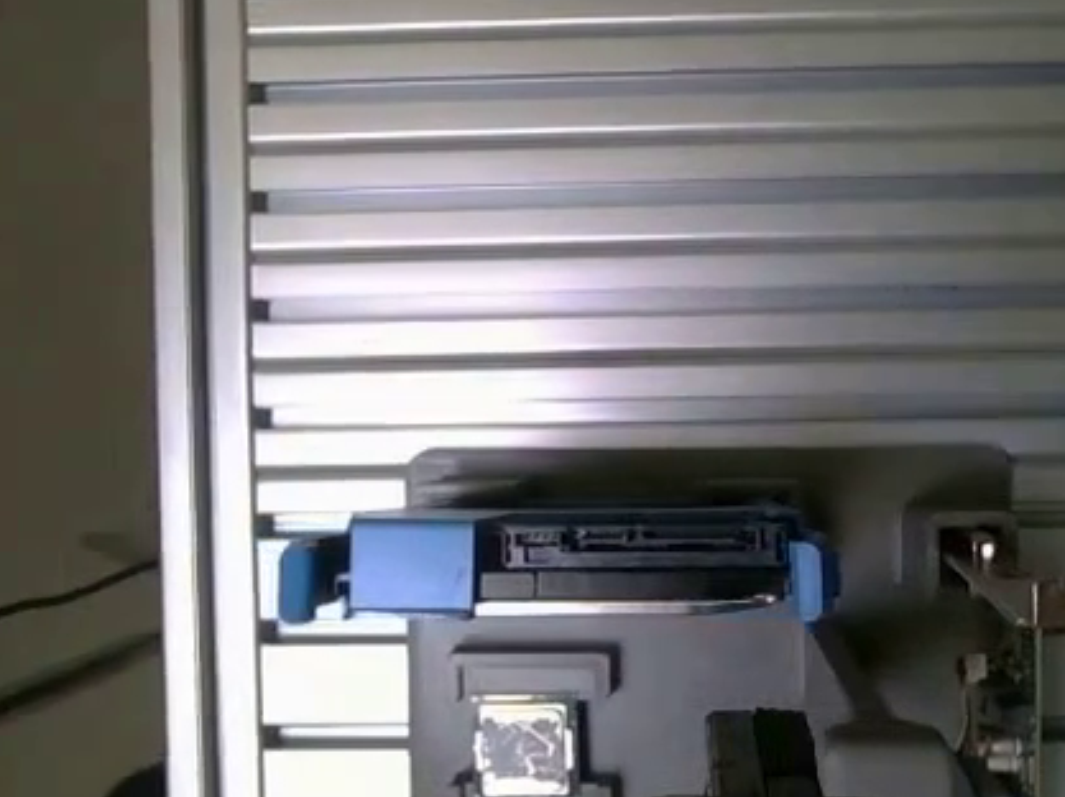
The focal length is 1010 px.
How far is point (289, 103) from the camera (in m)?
0.371
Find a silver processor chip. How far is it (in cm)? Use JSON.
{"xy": [522, 734], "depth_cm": 35.3}
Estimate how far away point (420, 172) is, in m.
0.369
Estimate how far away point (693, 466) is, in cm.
36.8
